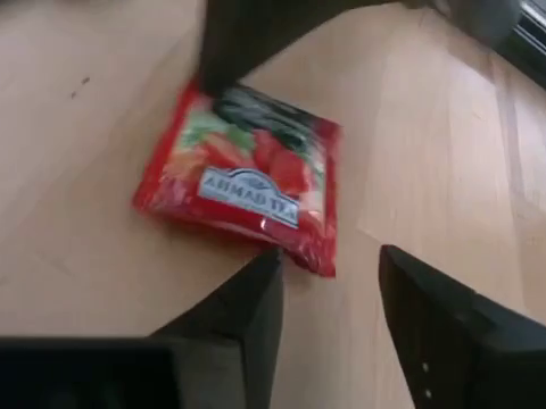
Q: If I'm looking through this camera, how far away is pixel x=282, y=69?
A: 0.163 metres
Q: Depth reading at pixel x=127, y=317?
A: 0.088 metres
Q: Tell me if pixel x=383, y=392 is farther away than pixel x=539, y=291. Write 1 for yes and 0 for no.
A: 0
Q: In this photo, does pixel x=461, y=194 lie less than 0.4 metres from the point the shot was taken from? Write 1 for yes and 0 for no.
A: 1
Q: Let me know the depth of pixel x=527, y=153.
A: 0.238 metres
Q: How far off is pixel x=507, y=218 from whoever took this picture?
A: 0.192 metres
